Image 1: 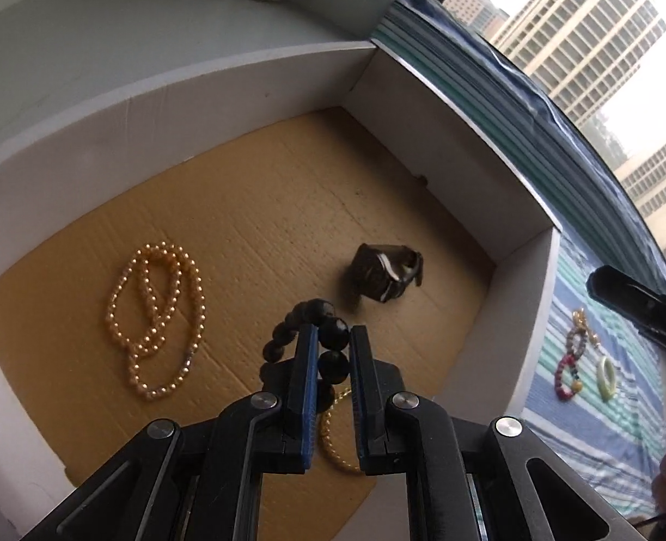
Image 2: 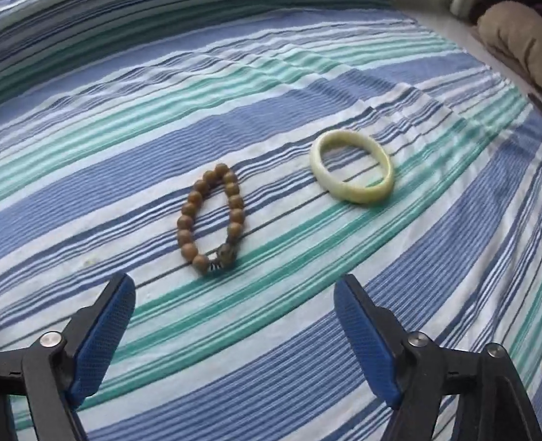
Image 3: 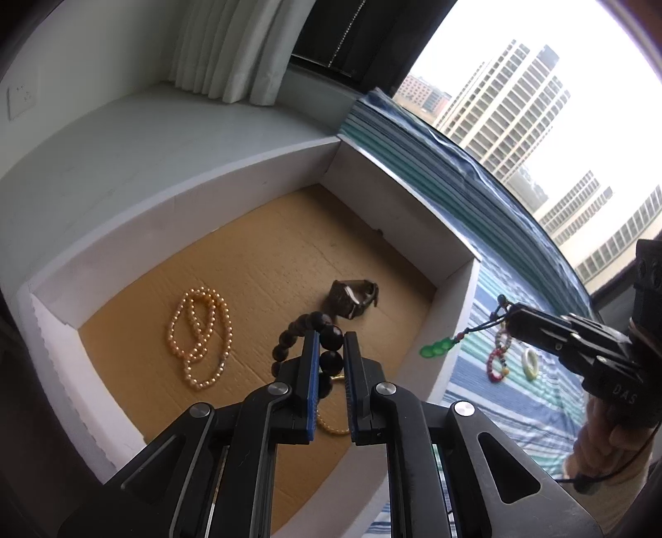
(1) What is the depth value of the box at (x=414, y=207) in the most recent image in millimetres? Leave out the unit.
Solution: 370
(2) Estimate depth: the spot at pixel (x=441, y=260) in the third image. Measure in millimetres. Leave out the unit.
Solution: 388
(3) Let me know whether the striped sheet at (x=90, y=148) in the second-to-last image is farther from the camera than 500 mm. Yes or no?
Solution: No
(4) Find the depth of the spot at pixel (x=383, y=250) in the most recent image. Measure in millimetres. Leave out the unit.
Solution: 412
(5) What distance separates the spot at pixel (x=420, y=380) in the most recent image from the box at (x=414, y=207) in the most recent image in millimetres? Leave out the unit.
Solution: 256
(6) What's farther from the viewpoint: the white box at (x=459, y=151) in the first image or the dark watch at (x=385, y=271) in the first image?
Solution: white box
